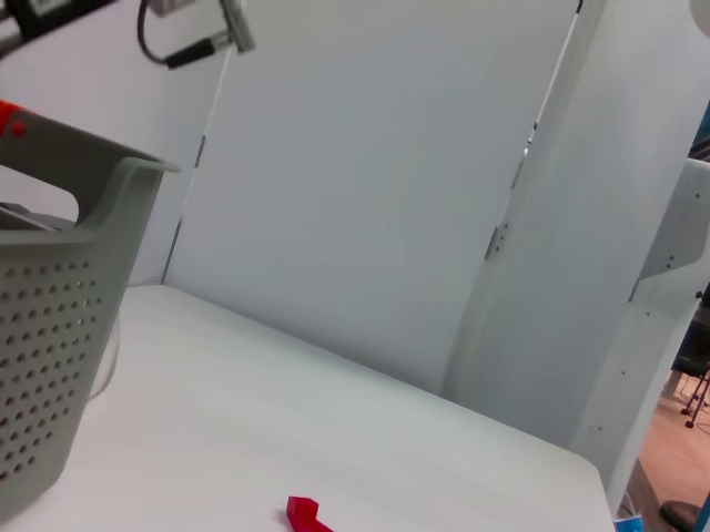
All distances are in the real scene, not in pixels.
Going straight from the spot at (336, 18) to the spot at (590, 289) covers 0.463 m.
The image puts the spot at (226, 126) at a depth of 0.884 m.
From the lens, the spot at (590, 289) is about 0.844 m away.
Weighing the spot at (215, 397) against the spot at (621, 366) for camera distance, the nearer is the spot at (215, 397).
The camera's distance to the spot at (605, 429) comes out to 1.669 m.
